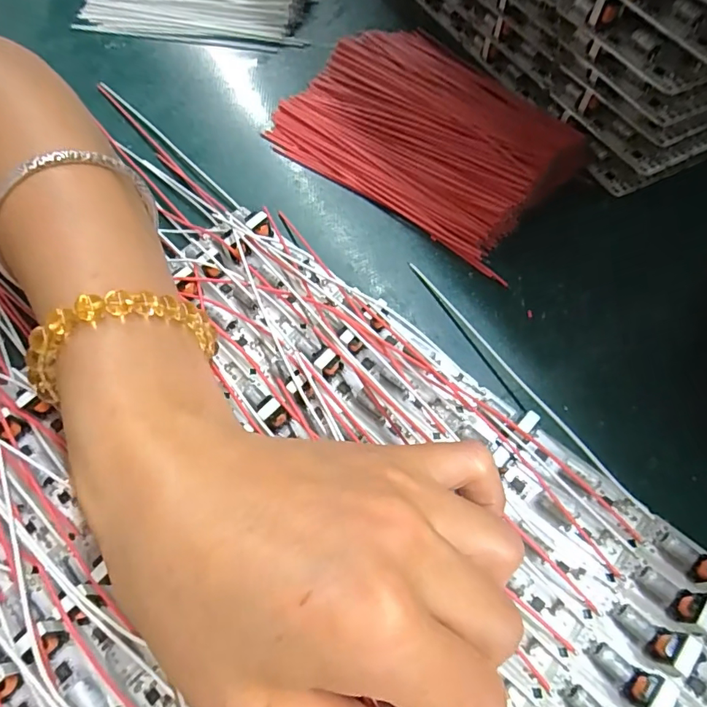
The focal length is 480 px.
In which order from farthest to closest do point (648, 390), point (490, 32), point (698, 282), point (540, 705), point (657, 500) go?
point (490, 32)
point (698, 282)
point (648, 390)
point (657, 500)
point (540, 705)

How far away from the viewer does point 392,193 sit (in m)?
0.244

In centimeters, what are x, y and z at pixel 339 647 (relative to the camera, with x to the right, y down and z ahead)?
(-0.3, 5.9, 9.6)

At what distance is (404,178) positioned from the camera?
0.244 meters

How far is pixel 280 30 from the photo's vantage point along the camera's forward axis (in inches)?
12.08

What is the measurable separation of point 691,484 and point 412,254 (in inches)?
5.83

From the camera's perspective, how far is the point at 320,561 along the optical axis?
104mm

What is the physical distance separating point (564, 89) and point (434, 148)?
0.257 feet

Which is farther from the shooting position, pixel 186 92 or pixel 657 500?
pixel 186 92

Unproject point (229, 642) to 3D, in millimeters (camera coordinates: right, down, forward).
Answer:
(-27, 63, 104)

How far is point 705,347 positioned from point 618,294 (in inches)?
1.66

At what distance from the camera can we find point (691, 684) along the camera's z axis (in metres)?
0.151

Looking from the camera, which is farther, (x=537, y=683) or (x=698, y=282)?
(x=698, y=282)

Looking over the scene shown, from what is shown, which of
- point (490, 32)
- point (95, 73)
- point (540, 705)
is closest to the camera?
point (540, 705)

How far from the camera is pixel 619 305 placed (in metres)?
0.219

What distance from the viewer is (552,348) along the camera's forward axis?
20.8cm

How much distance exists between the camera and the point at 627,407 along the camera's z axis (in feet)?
0.651

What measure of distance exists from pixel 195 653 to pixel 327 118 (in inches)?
9.96

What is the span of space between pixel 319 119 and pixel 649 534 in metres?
0.250

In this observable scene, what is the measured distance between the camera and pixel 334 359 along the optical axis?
193mm

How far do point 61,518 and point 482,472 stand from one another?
0.155m

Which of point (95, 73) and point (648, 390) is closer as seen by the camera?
point (648, 390)

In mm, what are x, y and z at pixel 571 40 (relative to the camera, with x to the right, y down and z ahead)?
(105, -151, 232)
